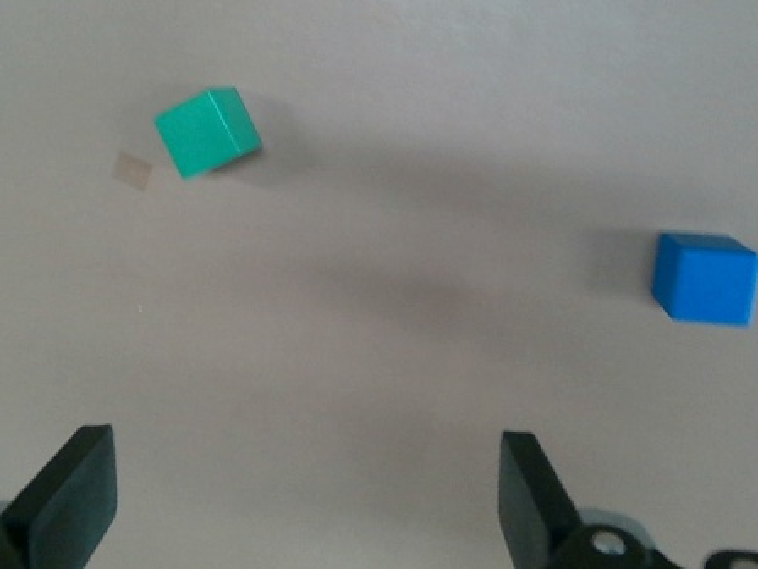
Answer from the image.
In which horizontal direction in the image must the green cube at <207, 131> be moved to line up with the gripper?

Right

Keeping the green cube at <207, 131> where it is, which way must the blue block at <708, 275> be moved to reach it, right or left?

Left

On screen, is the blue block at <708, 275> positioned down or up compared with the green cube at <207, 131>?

Down

